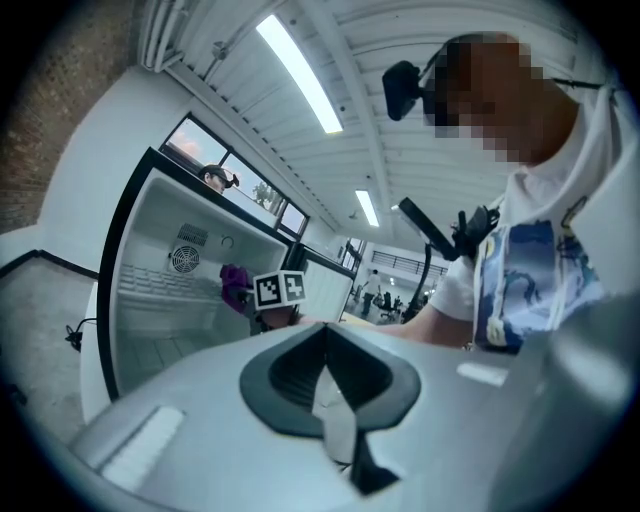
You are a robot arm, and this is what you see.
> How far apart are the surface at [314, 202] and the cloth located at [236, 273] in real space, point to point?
3.48 metres.
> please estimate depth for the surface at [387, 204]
2.36 metres.
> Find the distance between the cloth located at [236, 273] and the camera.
0.33 metres.
